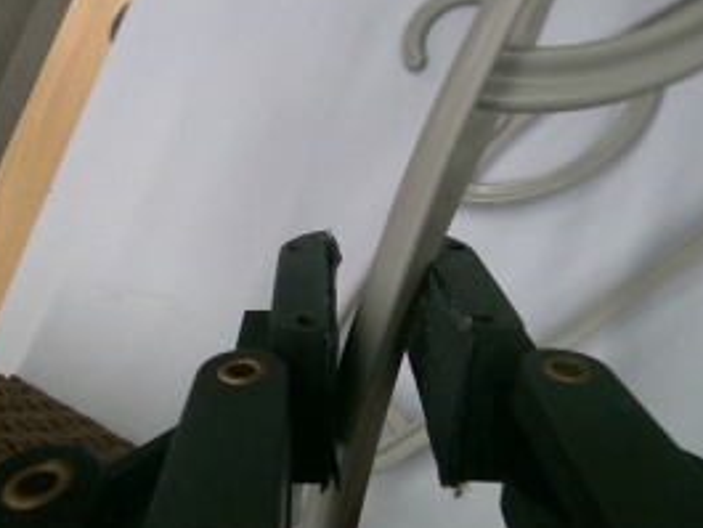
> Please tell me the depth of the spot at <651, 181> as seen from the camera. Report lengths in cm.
25.4 cm
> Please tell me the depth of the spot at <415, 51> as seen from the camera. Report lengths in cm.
30.6 cm
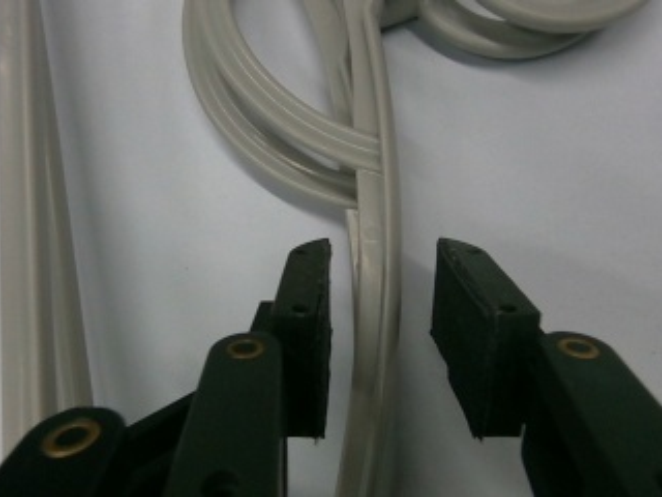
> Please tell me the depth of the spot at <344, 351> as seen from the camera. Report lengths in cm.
9.9 cm
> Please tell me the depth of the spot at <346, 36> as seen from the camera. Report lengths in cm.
11.4 cm
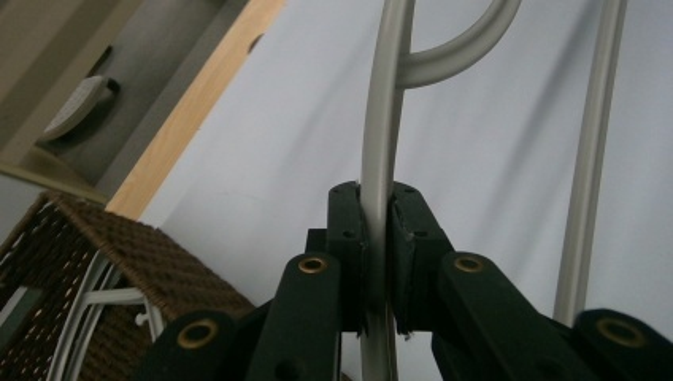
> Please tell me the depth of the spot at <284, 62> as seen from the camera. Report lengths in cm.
41.0 cm
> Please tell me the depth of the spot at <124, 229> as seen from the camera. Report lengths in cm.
29.5 cm
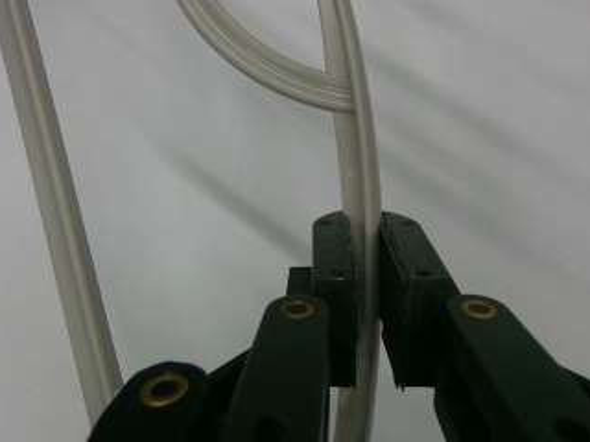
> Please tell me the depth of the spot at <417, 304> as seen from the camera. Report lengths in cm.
7.5 cm
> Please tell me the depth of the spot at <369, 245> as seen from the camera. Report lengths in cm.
9.3 cm
